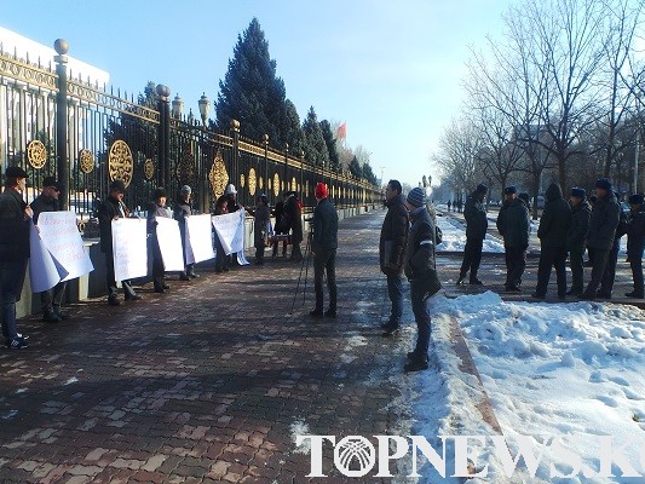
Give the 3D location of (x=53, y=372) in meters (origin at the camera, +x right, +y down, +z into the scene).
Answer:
(-2.57, 1.24, 5.34)

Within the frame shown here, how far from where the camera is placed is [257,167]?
19108 mm

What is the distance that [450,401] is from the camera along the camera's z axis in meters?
4.40

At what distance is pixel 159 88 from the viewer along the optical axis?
1163 cm

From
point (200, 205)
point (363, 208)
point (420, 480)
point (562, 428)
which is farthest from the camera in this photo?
point (363, 208)

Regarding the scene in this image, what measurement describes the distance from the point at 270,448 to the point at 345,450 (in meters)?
0.52

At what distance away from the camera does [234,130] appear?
1621cm

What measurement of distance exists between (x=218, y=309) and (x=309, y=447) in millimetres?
4726

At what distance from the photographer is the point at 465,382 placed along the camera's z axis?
4.81 meters

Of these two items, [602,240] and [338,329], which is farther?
[602,240]

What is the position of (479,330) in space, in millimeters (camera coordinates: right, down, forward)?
(1962, 1109, 6867)

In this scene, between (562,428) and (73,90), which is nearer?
(562,428)

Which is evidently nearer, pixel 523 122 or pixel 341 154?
pixel 523 122

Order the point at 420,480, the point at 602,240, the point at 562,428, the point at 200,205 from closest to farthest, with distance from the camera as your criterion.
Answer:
1. the point at 420,480
2. the point at 562,428
3. the point at 602,240
4. the point at 200,205

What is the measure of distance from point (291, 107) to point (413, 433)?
31.0m

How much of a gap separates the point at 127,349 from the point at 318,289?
2.70 m

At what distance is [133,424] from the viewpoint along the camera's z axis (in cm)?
418

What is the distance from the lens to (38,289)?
679cm

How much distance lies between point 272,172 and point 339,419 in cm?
1774

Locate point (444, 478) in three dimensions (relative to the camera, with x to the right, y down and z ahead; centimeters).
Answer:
(74, 144, 336)

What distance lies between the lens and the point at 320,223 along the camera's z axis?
7.58 m

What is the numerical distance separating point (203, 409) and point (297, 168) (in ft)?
72.4

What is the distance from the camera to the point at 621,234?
407 inches
